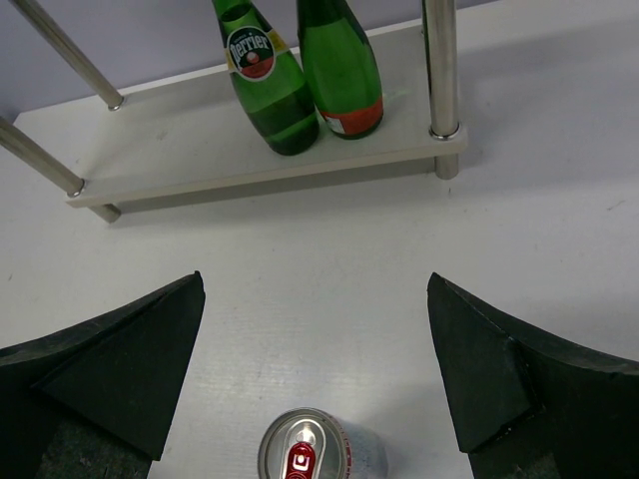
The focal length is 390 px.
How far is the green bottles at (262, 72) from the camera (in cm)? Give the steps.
Physical size ≈ 6.0 cm
Edges: (234, 87), (294, 57)
Apparent size = √((294 - 234)² + (87 - 57)²) = 67 px
Depth = focal length · physical size / apparent size = 390 · 6.0 / 67 = 34.9 cm
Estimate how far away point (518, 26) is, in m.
0.513
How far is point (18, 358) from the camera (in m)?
0.071
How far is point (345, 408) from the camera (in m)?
0.341
